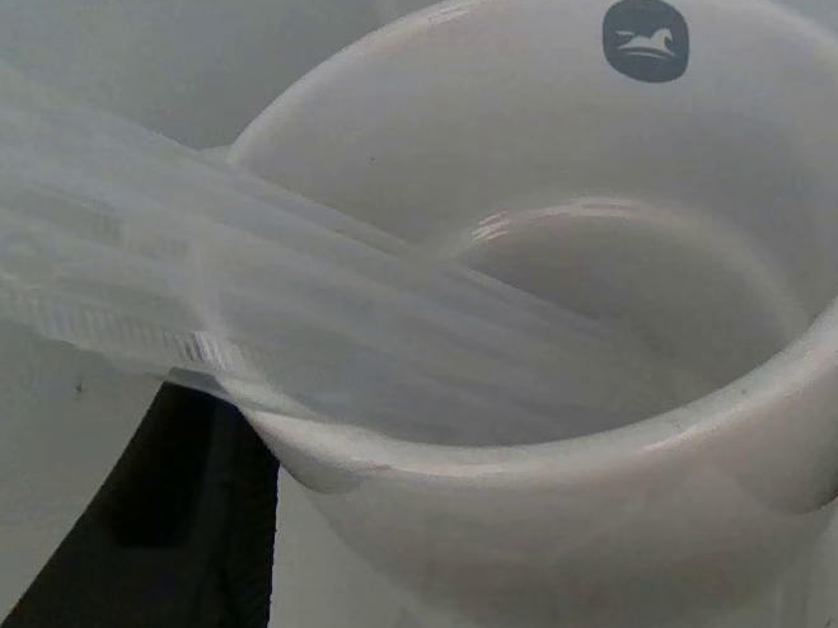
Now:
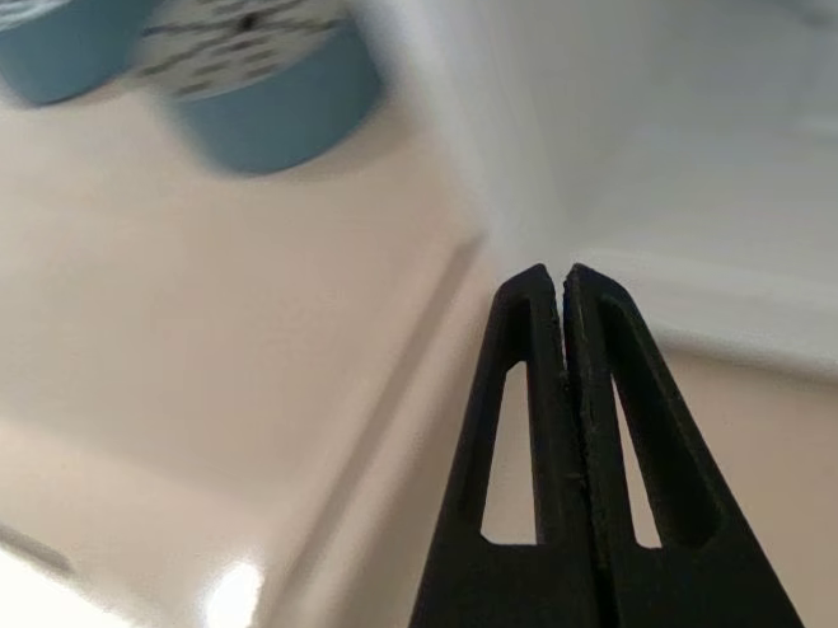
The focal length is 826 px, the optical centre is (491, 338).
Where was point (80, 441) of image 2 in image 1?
out of view
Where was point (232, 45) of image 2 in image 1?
out of view
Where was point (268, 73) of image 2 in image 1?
out of view
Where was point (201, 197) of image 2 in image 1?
out of view
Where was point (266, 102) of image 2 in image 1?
out of view
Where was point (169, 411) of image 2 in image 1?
out of view
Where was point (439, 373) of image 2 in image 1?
out of view
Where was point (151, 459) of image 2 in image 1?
out of view
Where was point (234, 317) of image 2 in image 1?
out of view
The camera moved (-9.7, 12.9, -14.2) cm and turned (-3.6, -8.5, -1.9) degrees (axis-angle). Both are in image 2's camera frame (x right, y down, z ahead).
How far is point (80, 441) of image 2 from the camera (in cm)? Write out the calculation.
In image 1: out of view, so can't triangulate
Estimated depth ≈ 35.3 cm
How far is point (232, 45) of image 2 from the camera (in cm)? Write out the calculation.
In image 1: out of view, so can't triangulate
Estimated depth ≈ 41.0 cm
